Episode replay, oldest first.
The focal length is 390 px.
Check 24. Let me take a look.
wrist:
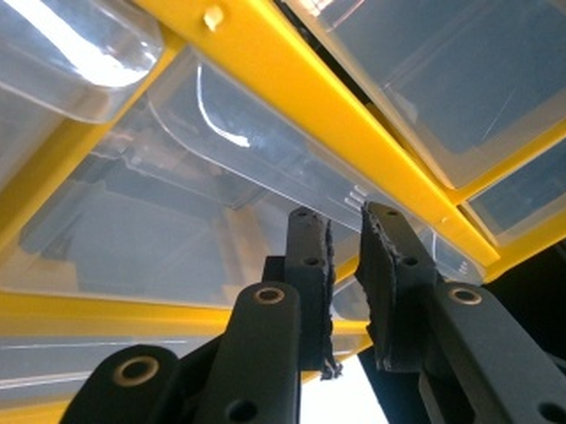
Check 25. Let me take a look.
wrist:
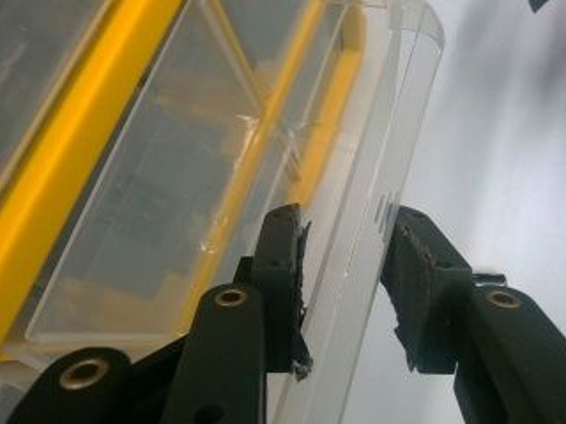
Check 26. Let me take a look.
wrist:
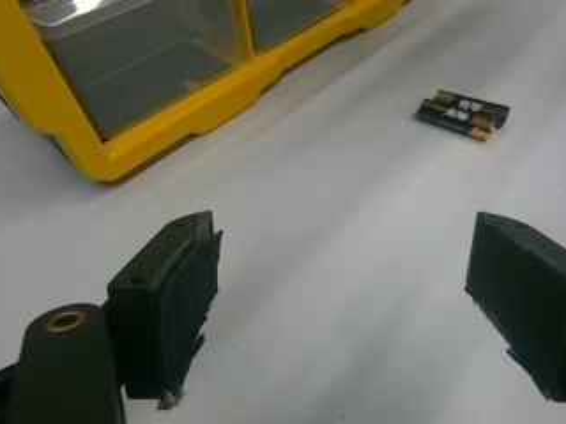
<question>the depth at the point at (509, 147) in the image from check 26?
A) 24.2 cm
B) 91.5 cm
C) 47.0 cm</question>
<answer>A</answer>
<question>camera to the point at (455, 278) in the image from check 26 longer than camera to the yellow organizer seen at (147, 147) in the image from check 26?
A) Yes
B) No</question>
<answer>B</answer>
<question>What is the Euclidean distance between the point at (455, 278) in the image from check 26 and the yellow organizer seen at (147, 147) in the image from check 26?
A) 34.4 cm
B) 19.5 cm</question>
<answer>B</answer>
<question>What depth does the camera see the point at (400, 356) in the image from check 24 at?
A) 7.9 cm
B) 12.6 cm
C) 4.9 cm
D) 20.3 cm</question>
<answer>A</answer>
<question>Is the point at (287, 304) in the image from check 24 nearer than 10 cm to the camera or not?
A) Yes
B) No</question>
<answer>A</answer>
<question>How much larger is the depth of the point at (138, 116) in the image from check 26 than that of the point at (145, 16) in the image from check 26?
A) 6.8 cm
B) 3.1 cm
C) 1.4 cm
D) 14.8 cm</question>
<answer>B</answer>
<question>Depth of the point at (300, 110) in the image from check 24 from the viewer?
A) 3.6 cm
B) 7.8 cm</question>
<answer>B</answer>
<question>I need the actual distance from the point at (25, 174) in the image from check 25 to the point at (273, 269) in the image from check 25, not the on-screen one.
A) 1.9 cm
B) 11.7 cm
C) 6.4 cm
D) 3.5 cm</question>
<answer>C</answer>
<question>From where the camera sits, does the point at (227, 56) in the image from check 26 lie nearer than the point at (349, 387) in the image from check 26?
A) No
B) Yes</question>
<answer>A</answer>
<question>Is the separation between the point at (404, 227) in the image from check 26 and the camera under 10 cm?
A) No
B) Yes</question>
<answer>A</answer>
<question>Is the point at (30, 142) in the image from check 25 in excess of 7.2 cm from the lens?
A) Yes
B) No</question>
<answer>A</answer>
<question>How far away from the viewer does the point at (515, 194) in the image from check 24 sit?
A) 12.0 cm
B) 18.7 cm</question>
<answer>B</answer>
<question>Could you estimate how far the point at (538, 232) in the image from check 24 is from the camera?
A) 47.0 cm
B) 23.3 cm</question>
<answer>B</answer>
